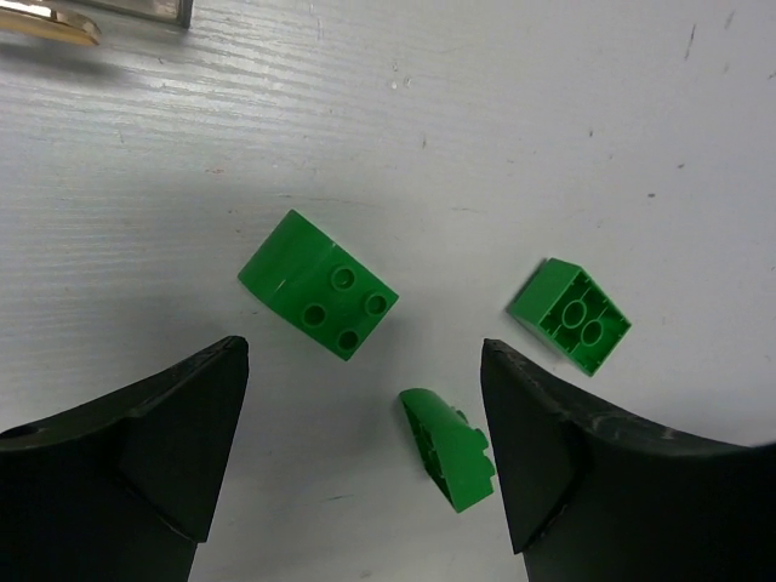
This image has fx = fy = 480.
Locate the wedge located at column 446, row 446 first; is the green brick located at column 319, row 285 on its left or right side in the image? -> left
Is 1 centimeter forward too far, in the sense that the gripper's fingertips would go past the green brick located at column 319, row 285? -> no
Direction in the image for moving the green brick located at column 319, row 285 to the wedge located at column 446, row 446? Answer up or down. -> down
